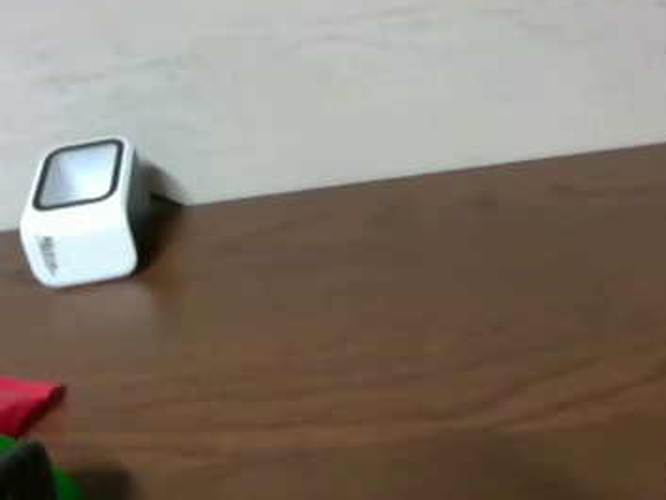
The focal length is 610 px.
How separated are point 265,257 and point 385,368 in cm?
18.3

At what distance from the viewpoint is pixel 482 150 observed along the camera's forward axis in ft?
1.95

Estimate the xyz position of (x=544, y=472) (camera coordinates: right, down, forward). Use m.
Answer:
(0.100, 0.105, 0.280)

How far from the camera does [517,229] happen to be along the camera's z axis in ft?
1.58

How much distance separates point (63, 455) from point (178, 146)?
33.4 cm

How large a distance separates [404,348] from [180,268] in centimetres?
22.7

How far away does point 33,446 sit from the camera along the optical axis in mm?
90

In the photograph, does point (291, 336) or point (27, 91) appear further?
point (27, 91)

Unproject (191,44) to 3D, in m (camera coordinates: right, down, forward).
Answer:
(-0.125, -0.182, 0.554)

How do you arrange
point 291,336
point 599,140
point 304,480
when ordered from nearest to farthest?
point 304,480, point 291,336, point 599,140

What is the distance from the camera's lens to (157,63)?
56.3 centimetres

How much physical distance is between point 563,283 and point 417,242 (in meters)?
0.12

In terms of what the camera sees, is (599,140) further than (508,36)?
Yes

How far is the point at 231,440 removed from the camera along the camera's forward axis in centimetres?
33.4

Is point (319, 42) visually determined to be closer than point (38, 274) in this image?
No

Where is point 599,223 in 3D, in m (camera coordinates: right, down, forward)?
(0.208, -0.020, 0.468)

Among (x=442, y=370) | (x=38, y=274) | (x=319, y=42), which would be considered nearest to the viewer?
(x=442, y=370)

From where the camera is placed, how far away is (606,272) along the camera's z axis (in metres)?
0.41

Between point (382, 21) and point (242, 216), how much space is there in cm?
21.7

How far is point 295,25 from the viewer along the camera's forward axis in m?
0.54

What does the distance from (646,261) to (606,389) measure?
137 millimetres

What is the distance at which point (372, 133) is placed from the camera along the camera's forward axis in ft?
1.94

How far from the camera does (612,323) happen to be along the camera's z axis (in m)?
0.36
